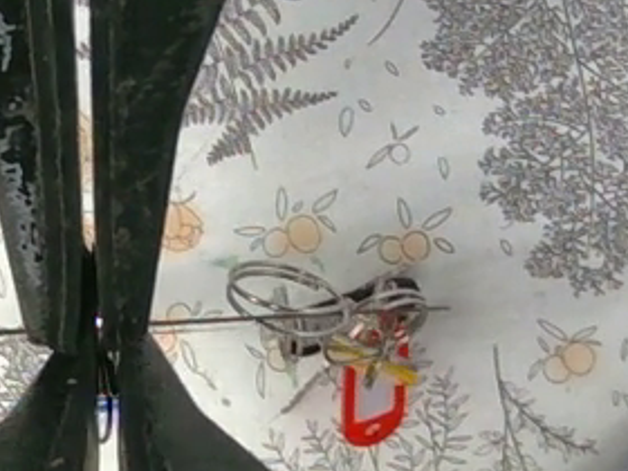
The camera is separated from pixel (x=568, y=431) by 32.7 centimeters.
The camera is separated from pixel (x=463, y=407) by 32.9 centimeters.
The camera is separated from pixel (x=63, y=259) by 11.7 centimeters.
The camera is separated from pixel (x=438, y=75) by 34.3 centimeters.
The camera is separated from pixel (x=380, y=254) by 33.5 centimeters.
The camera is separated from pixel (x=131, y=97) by 10.2 centimeters.
